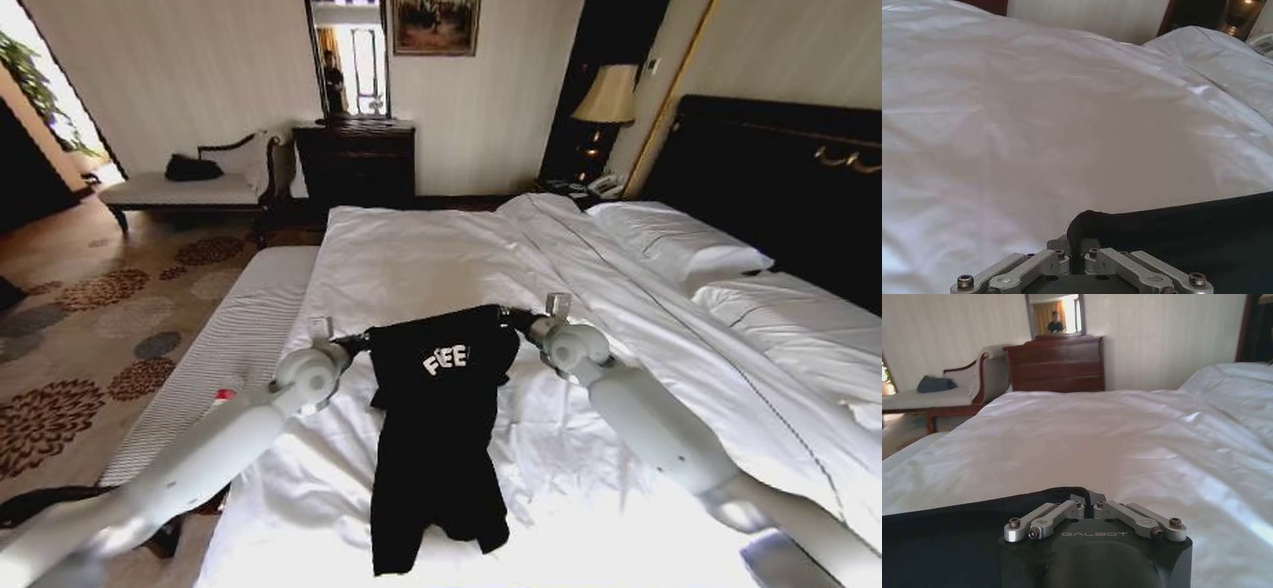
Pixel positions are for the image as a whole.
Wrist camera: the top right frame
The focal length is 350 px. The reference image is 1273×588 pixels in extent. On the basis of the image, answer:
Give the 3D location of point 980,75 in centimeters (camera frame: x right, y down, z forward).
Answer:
(-20.9, -15.4, 74.7)

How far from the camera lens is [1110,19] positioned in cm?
343.4

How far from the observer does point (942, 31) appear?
95.6 cm

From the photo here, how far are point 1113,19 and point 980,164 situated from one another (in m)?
3.25

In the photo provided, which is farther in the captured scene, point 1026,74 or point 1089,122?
point 1026,74

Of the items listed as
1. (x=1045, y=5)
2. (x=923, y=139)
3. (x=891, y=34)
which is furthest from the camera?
(x=1045, y=5)

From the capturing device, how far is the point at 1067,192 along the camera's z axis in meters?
0.49

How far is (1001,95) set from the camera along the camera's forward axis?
2.263 feet

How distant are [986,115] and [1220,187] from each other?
427 millimetres

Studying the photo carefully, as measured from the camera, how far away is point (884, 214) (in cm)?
36.4

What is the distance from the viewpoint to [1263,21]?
239.4 centimetres

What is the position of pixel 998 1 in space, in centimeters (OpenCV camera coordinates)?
(-59.8, -109.9, 264.0)

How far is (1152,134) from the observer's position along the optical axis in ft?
2.40

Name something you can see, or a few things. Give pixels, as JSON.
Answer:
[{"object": "T-shirt", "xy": [1225, 257]}]

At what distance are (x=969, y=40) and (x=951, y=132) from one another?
0.49m

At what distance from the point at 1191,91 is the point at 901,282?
100.6cm

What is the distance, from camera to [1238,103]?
41.08 inches

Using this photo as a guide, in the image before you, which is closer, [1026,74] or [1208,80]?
[1026,74]
